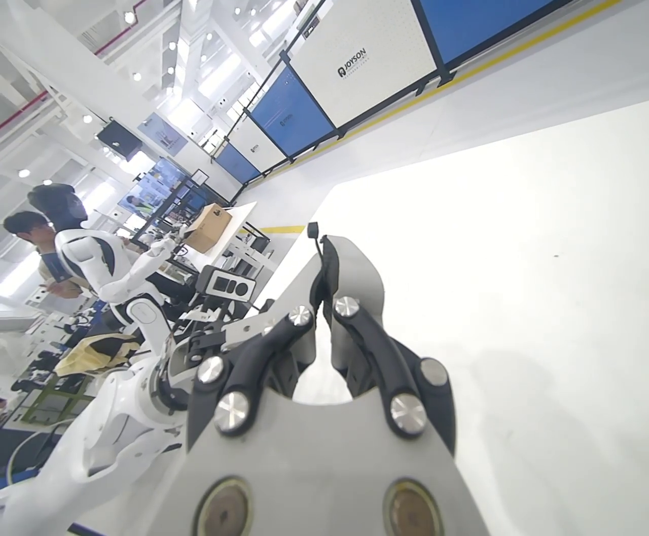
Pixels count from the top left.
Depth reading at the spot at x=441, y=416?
about 6 centimeters
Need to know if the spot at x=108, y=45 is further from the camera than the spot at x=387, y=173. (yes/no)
yes
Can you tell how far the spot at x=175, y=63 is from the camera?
about 434 centimeters
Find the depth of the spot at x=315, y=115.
about 298 centimeters
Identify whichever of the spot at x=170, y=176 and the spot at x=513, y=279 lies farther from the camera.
the spot at x=170, y=176
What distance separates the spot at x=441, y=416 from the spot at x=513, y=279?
about 26 centimeters
